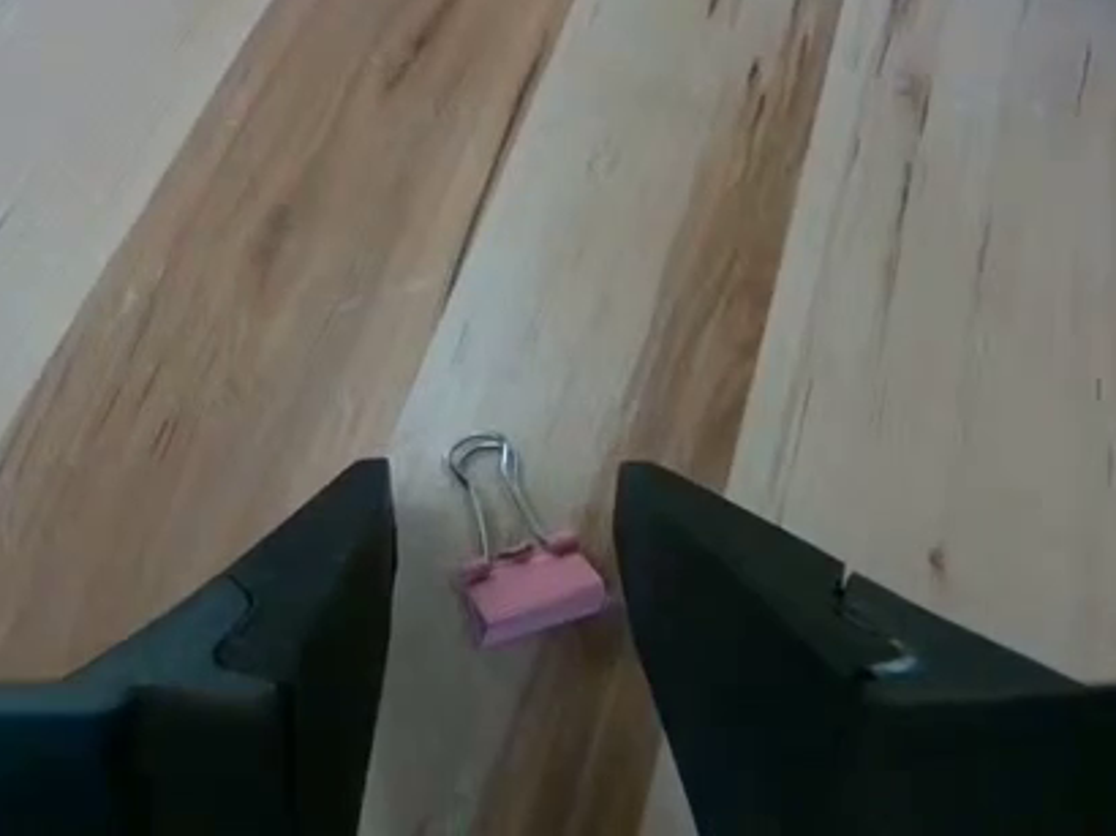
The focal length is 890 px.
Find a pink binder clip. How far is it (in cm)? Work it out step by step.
Location: (532, 589)
Edges: (480, 433), (545, 627)
Span in pixels = √((545 − 480)² + (627 − 433)²) = 205 px
Real span ≈ 2.6 cm
Distance = focal length × real span ÷ span in pixels = 890 × 2.6 ÷ 205 = 11.3 cm
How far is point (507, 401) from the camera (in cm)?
11.8
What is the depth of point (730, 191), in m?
0.14
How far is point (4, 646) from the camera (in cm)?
10.0
